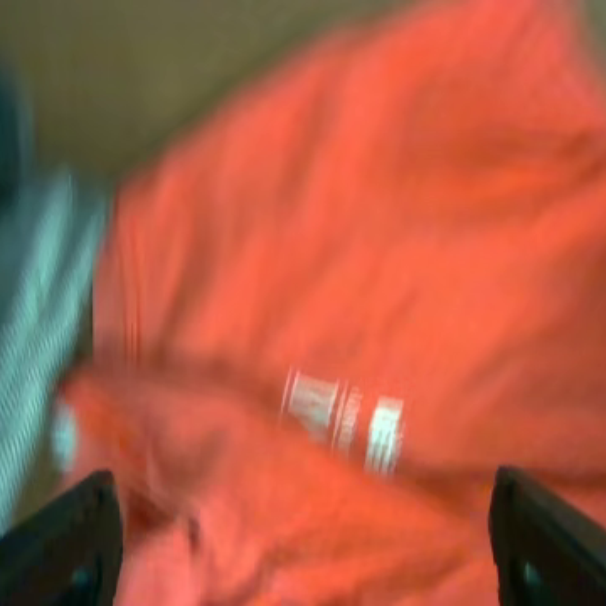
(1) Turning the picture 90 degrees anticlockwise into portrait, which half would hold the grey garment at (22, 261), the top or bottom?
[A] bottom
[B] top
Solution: [A] bottom
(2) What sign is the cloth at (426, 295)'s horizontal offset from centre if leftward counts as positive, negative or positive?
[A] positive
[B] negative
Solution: [B] negative
